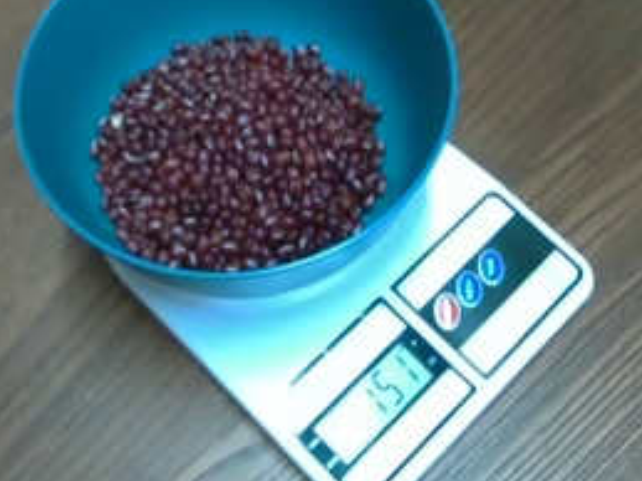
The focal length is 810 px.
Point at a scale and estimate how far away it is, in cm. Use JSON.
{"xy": [363, 360], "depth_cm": 33.6}
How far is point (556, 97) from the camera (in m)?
0.410
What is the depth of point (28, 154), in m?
0.291
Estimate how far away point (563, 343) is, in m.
0.354
